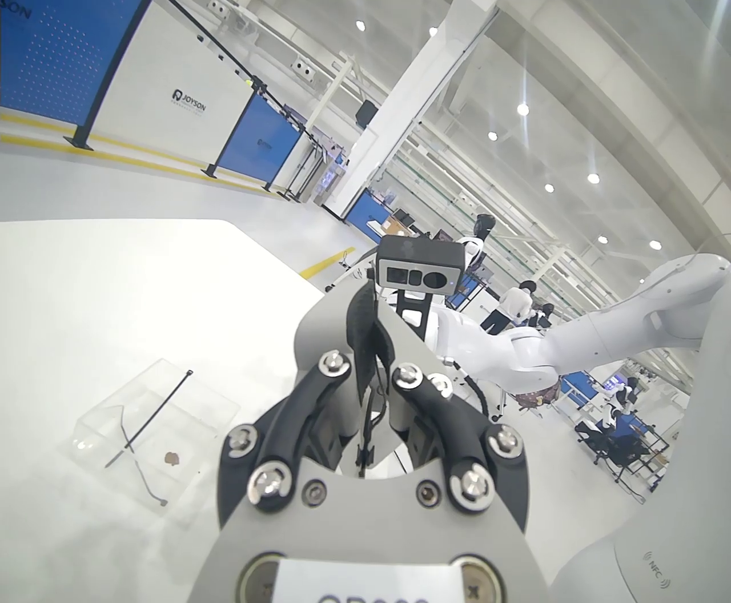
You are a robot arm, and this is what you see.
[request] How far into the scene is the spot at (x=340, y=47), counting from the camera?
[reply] 4.40 metres
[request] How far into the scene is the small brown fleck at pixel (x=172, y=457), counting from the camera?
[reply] 0.24 metres
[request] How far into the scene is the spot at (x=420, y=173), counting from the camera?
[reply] 5.66 metres
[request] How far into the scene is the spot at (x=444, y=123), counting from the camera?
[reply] 4.91 metres
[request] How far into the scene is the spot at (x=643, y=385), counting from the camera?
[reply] 4.35 metres
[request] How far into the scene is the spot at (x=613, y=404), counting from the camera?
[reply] 3.85 metres
